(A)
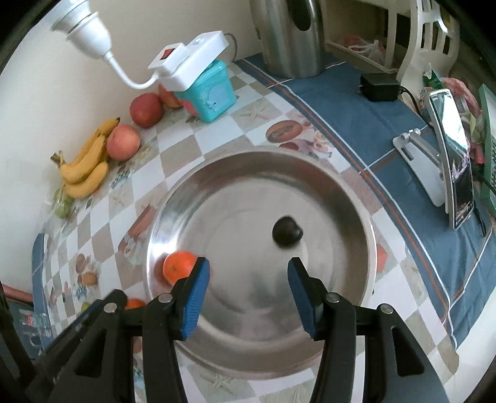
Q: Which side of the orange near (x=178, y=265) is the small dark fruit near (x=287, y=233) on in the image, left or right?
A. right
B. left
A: A
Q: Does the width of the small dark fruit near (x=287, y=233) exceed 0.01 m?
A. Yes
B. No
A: A
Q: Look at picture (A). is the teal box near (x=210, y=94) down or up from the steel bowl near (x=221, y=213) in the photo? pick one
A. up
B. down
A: A
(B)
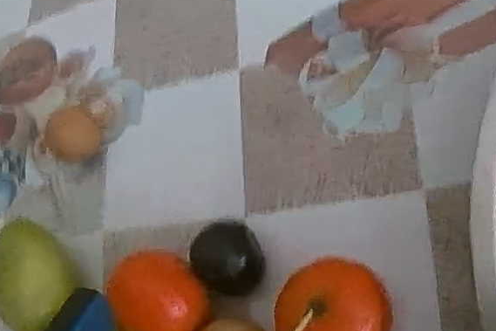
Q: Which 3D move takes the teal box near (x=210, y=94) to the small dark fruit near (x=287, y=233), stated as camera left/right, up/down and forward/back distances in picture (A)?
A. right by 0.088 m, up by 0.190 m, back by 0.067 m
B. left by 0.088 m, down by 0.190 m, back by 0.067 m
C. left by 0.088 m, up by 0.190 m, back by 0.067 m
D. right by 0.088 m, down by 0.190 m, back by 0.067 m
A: D
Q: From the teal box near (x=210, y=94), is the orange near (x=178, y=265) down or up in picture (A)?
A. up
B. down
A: B
